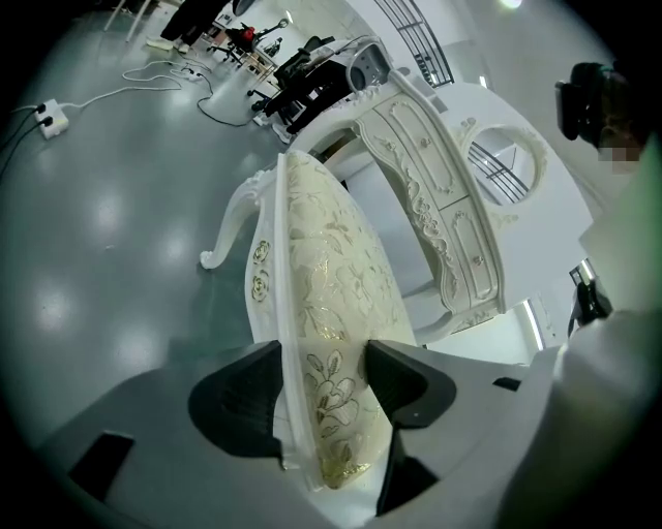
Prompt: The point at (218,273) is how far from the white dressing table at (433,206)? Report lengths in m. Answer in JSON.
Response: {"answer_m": 0.756}

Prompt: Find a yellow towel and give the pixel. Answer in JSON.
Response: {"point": null}

